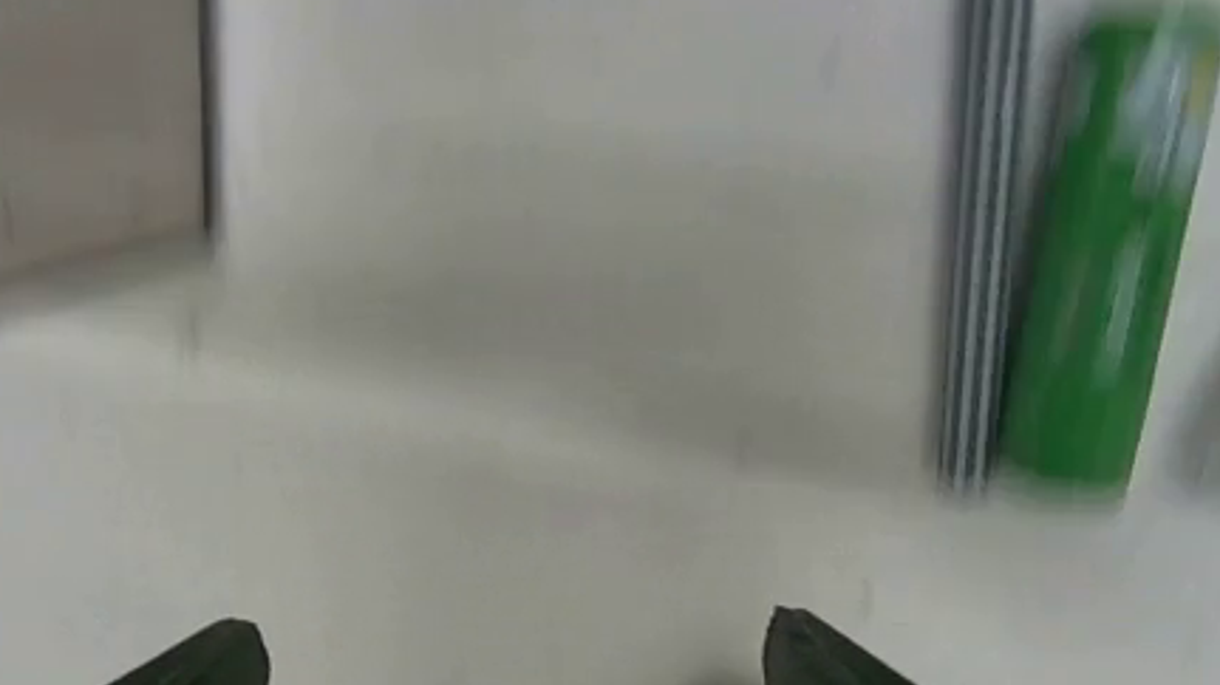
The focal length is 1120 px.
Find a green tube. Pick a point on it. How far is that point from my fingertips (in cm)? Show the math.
Where the fingertips would meet: pixel (512, 640), depth ≈ 14.9 cm
Green tube: pixel (1153, 46), depth ≈ 13.9 cm
Ahead = object depth - fingertip depth = 13.9 - 14.9 = -1.0 cm
Right of the fingertips ≈ 8.1 cm
Down from the fingertips ≈ -7.6 cm
Distance = √(ahead² + right² + down²) = √((-1.0)² + 8.1² + (-7.6)²) = 11.2 cm
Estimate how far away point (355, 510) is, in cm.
21.9
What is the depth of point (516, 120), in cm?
18.3
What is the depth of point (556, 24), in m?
0.175
